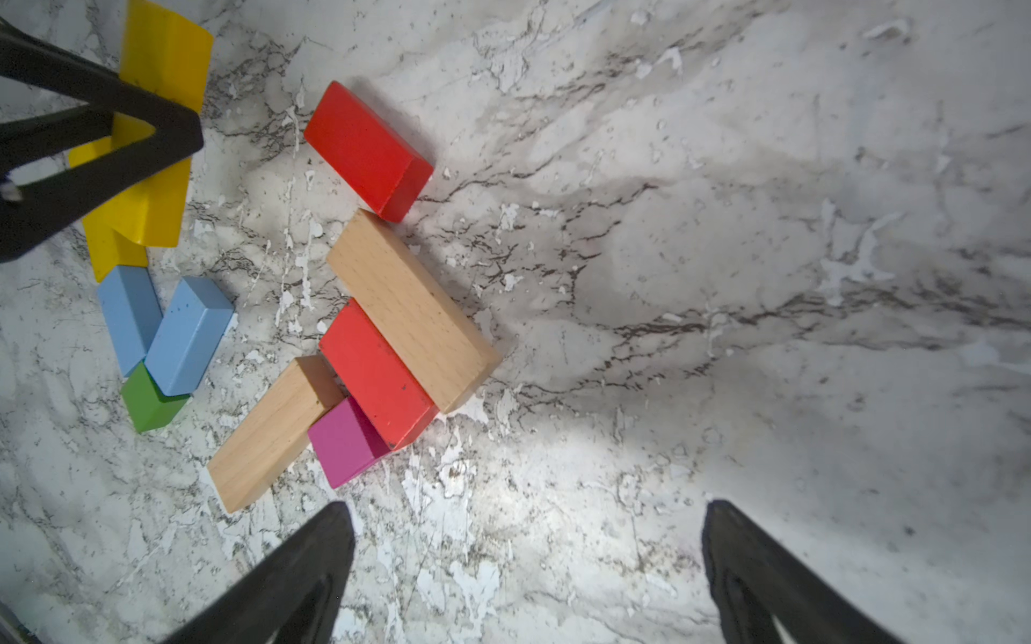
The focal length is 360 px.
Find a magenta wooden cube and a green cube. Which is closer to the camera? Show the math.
Magenta wooden cube: at (349, 446), depth: about 16.3 cm
Green cube: at (152, 408), depth: about 21.5 cm
Compare the depths: 16.3 < 21.5
Answer: magenta wooden cube
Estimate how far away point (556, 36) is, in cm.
14.6
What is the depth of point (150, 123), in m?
0.136
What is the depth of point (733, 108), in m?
0.125
